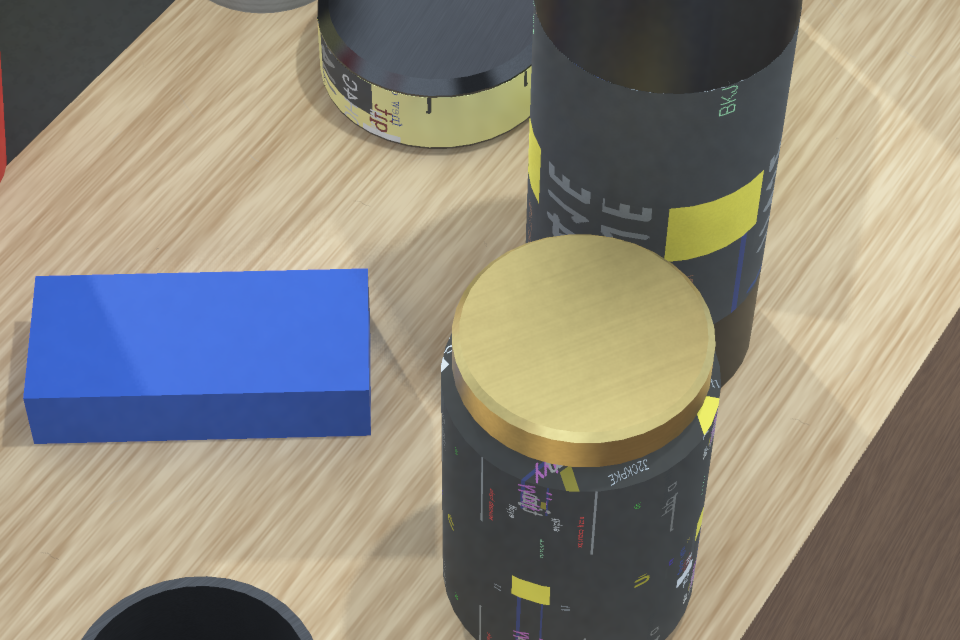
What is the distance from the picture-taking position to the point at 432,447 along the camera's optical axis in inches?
30.52

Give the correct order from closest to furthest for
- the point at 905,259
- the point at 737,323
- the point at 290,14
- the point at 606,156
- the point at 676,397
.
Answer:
the point at 676,397 → the point at 606,156 → the point at 737,323 → the point at 905,259 → the point at 290,14

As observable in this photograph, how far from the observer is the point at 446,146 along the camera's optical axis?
84.8cm

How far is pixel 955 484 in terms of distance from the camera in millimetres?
1808

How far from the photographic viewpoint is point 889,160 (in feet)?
2.80

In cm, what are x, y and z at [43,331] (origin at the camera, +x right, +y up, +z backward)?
(-13.9, -0.4, -77.2)

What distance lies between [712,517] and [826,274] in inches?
4.24

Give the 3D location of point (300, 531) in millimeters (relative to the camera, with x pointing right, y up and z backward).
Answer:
(-56, -66, -755)

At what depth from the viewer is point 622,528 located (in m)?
0.66

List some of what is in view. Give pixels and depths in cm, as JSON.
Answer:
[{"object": "jar", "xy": [576, 442], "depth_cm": 62.8}]

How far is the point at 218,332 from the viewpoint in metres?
0.77

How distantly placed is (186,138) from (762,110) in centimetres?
25.0

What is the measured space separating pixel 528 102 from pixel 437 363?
0.11m

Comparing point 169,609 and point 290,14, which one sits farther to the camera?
point 290,14

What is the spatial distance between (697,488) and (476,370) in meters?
0.08

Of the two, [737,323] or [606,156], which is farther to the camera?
[737,323]

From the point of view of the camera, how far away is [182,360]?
2.510 ft

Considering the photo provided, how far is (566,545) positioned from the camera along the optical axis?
661mm
